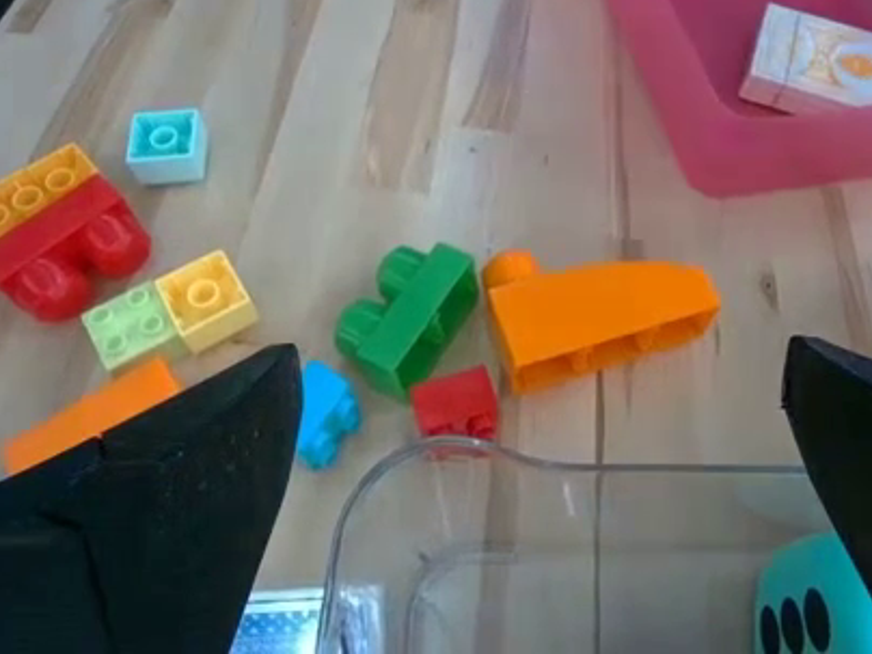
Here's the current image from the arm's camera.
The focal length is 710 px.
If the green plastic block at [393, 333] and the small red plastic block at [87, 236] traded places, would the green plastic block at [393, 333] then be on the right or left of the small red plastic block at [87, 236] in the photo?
Left.
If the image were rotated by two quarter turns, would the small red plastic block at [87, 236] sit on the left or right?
Right.
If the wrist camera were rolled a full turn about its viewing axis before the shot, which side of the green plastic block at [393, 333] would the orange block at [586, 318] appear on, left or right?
Right.
